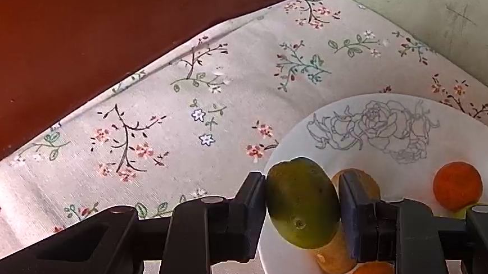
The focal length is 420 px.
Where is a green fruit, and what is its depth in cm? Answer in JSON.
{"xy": [303, 203], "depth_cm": 13.3}
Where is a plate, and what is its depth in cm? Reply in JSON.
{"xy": [397, 137], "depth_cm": 28.5}
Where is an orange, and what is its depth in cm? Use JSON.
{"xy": [456, 180], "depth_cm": 24.0}
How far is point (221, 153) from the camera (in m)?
0.26
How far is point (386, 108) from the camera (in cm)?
29.4
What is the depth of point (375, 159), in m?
0.27
